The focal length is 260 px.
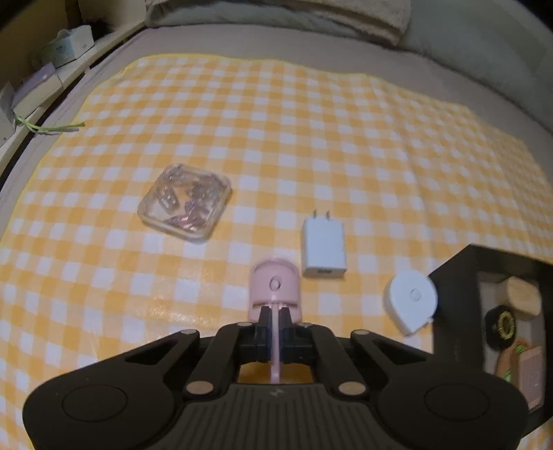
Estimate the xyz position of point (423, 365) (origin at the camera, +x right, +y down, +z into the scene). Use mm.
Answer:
(45, 35, 65)

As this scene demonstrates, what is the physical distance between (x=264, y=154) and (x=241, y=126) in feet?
0.19

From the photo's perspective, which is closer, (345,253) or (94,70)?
(345,253)

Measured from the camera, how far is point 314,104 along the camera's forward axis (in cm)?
33.4

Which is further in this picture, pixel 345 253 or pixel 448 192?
pixel 448 192

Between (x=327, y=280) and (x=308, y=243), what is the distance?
0.121ft

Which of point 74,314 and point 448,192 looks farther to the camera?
point 448,192

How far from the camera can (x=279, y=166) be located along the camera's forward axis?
272 mm

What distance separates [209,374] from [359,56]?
66.2 cm

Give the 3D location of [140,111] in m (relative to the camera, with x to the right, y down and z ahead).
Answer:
(-0.190, -0.196, 0.287)

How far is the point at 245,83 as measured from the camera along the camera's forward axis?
1.114 ft

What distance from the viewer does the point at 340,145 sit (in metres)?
0.30

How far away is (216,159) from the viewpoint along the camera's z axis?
10.45 inches

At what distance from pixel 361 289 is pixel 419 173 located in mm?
188

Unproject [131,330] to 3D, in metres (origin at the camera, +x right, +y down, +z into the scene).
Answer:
(-0.113, 0.062, 0.173)

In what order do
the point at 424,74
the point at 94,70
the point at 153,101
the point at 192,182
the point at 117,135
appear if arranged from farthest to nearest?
1. the point at 424,74
2. the point at 94,70
3. the point at 153,101
4. the point at 117,135
5. the point at 192,182

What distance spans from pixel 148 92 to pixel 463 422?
1.503ft

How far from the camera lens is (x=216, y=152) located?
0.886ft

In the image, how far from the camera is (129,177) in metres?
0.24

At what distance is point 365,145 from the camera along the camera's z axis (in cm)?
30.4

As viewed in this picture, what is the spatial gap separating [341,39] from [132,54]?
0.53 meters

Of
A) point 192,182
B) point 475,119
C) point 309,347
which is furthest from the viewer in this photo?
point 475,119

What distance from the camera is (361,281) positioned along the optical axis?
0.22 metres
